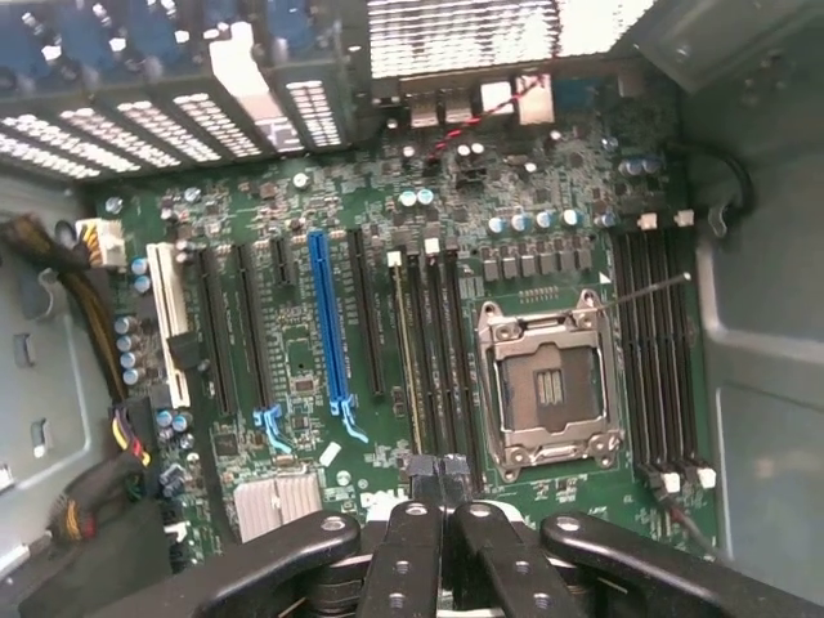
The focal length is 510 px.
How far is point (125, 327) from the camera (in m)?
0.267
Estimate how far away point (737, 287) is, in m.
0.265
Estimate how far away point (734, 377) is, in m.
0.269
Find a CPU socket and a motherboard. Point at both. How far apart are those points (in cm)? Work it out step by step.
CPU socket: pixel (547, 363), depth ≈ 28.3 cm
Motherboard: pixel (388, 301), depth ≈ 28.0 cm
Difference across the image ≈ 9.5 cm
Depth difference = 28.3 - 28.0 = 0.3 cm
Distance = sqrt(difference across the image^2 + depth difference^2) = sqrt(9.5^2 + 0.3^2) = 9.5 cm
